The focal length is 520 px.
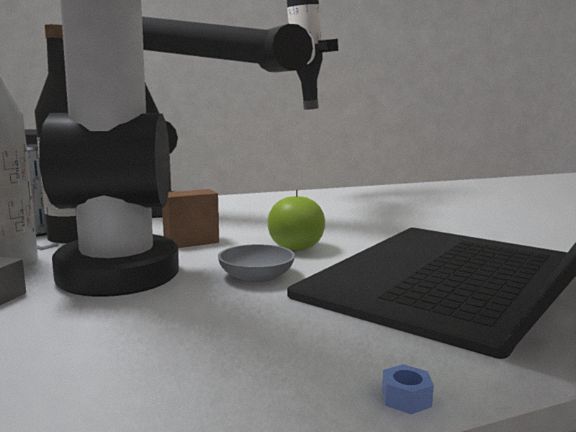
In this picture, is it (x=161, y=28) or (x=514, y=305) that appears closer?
(x=514, y=305)

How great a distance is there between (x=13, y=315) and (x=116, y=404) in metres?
0.209

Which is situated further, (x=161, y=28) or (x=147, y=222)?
(x=161, y=28)

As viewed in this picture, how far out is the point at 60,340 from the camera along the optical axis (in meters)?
0.449

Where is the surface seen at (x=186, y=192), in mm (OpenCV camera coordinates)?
(-145, -33, 735)

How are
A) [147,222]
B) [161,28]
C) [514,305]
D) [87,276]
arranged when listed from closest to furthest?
[514,305] → [87,276] → [147,222] → [161,28]

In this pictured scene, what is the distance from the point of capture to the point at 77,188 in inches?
21.18

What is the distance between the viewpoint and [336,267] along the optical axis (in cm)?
61.1

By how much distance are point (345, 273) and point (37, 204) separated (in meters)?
0.477

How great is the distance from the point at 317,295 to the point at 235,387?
0.167 metres

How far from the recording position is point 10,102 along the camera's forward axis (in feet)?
1.990

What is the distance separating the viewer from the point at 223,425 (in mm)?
336

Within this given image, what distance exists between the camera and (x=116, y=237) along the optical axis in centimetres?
56.2

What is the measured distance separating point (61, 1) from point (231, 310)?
36.1 centimetres

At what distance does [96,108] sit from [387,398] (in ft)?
1.303

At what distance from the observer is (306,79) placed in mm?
999

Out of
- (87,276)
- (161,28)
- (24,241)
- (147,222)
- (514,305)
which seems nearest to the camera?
(514,305)

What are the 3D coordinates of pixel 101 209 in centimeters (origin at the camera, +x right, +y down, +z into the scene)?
(-19.9, -0.7, 55.3)

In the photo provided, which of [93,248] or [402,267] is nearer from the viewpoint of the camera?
[93,248]

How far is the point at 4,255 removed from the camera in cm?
62.0

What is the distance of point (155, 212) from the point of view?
895 mm

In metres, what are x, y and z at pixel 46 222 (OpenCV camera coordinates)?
(-0.352, 0.010, 0.752)

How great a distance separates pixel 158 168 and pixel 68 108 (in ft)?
0.373
